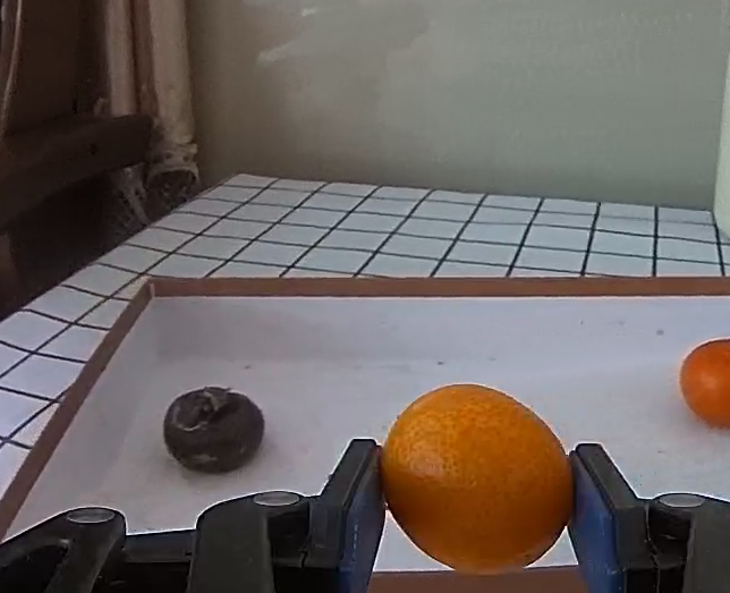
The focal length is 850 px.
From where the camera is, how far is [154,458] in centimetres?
35.8

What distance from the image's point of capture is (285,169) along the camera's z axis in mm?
802

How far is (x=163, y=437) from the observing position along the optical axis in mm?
374

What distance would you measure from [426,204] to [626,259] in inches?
7.19

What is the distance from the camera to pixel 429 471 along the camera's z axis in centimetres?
13.7

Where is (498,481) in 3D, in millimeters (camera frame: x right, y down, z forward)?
(21, 30, 134)

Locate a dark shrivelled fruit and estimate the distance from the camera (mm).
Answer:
(213,432), 340 mm

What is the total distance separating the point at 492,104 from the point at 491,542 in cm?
62.0

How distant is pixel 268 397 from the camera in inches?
15.99

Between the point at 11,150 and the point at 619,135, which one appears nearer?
the point at 11,150

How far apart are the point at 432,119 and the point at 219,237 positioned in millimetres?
229

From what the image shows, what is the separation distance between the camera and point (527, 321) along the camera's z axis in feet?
1.38

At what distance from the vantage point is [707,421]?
0.36 metres

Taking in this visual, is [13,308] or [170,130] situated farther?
[170,130]

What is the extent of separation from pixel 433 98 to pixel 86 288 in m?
0.35

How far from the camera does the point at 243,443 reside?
13.60 inches

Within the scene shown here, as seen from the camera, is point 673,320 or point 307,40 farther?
point 307,40

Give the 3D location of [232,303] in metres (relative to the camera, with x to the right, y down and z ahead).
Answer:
(-0.067, 0.004, 0.428)
